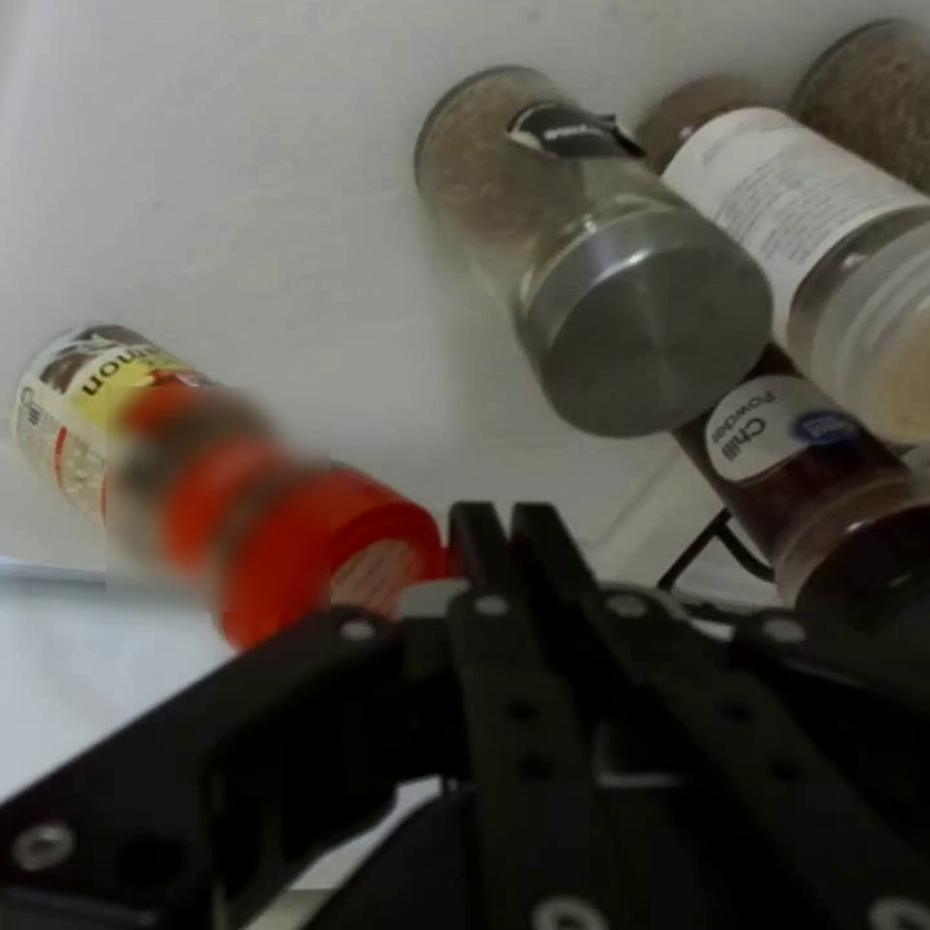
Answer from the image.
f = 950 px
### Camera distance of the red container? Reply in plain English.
About 16.7 cm from the camera.

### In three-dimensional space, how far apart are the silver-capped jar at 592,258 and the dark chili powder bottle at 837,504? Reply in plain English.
I get 11.1 cm.

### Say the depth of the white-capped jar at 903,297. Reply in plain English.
Around 17.8 cm.

